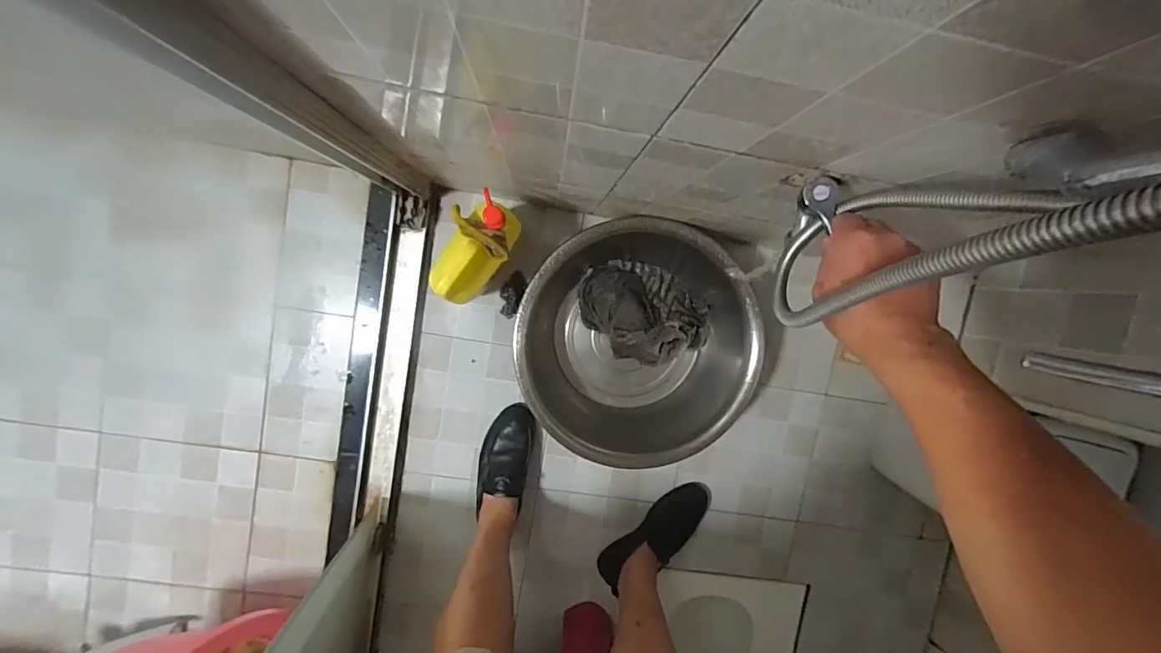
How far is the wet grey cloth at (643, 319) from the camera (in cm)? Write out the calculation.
Edge pixels: (578, 308), (709, 308)
Actual size ≈ 27.6 cm
Apparent size = 709 − 578 = 131 px
Focal length ≈ 490 px
Depth = focal length × actual size ÷ apparent size = 490 × 27.6 ÷ 131 = 103.2 cm
